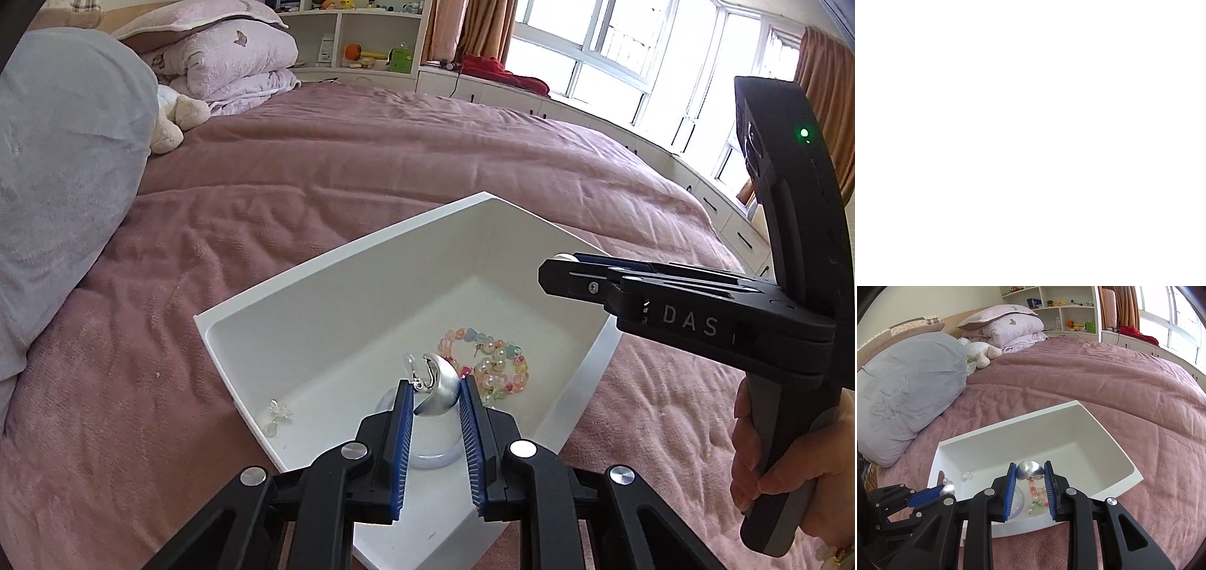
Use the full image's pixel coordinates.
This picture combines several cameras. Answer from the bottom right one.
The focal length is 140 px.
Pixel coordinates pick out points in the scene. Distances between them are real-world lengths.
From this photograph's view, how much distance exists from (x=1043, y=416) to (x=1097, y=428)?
9.2 centimetres

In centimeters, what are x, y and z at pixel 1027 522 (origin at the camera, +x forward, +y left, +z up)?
(10.5, 0.4, -8.9)

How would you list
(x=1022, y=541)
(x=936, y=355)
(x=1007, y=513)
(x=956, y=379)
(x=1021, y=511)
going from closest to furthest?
(x=1007, y=513), (x=1022, y=541), (x=1021, y=511), (x=936, y=355), (x=956, y=379)

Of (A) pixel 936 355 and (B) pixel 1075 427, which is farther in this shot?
(A) pixel 936 355

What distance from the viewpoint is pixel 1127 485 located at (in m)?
0.11

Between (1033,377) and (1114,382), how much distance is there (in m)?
0.30

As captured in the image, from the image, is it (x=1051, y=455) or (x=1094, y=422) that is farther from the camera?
(x=1051, y=455)

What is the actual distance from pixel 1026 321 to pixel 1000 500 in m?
1.17

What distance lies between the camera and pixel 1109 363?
45.7cm

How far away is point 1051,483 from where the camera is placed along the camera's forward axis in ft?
0.29

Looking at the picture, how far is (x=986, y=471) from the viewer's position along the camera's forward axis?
274mm

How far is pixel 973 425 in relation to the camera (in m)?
0.39

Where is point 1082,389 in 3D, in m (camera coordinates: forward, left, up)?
(0.388, -0.159, 0.118)

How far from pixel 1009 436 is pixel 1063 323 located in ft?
4.67

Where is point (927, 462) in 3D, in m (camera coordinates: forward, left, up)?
(0.297, 0.299, -0.097)

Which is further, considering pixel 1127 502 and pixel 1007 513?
pixel 1127 502

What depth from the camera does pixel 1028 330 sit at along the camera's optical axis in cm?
88.1

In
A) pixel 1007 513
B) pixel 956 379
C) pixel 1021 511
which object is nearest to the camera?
pixel 1007 513

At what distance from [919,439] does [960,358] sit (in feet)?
1.15

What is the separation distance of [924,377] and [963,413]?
0.20 meters

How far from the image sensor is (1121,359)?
58.7 centimetres

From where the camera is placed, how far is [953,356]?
39.9cm

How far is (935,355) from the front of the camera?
1.110ft
